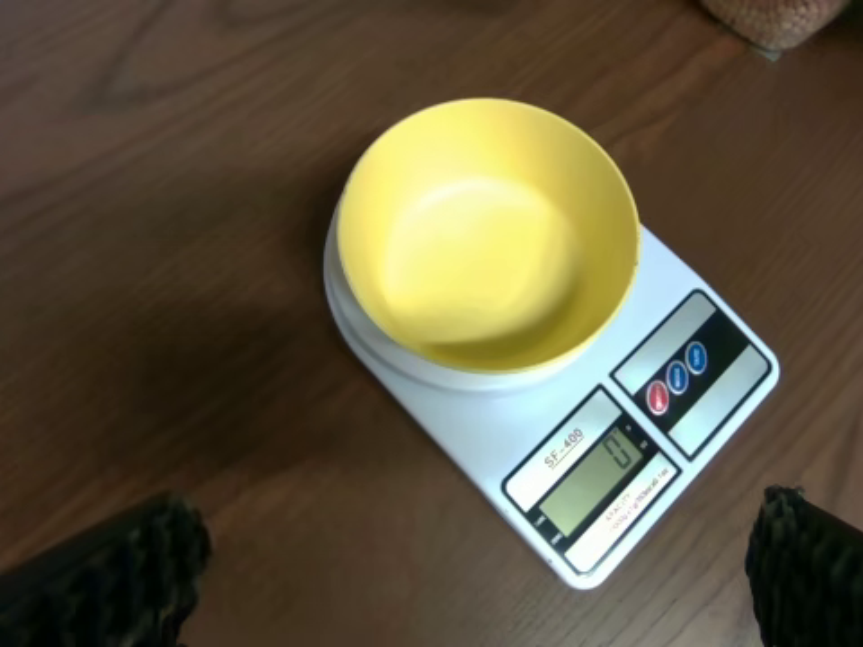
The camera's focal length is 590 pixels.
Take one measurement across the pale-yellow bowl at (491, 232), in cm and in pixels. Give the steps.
Real size: about 12.2 cm
Opposite edges: (337, 235), (639, 235)
Apparent size = 639 - 337 = 302 px
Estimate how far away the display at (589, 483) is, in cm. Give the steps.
Real size: about 5.1 cm
Opposite edges: (553, 521), (630, 441)
Apparent size = sqrt((630 - 553)^2 + (521 - 441)^2) = 111 px
Distance from the camera = focal length * real size / apparent size = 590 * 5.1 / 111 = 27.1 cm
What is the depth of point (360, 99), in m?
0.347
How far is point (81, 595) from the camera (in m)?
0.071
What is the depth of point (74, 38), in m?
0.349
